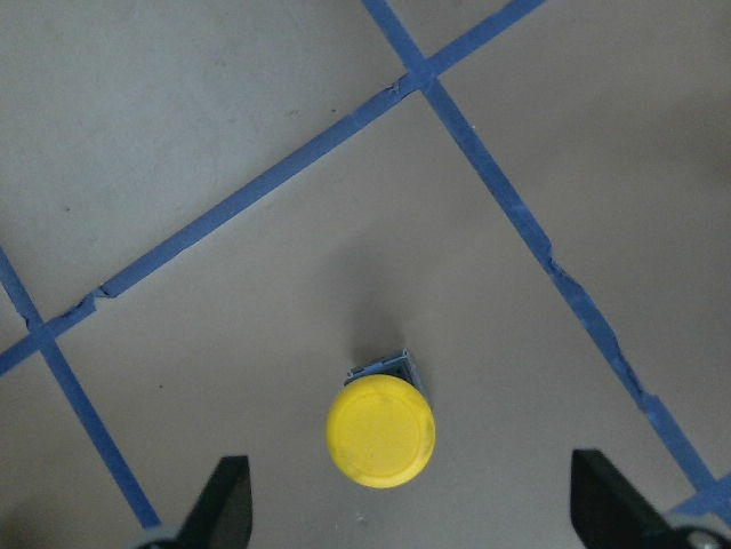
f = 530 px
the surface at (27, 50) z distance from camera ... 292mm.
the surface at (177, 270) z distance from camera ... 279mm.
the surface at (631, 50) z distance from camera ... 249mm.
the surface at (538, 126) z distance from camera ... 255mm.
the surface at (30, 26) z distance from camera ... 292mm.
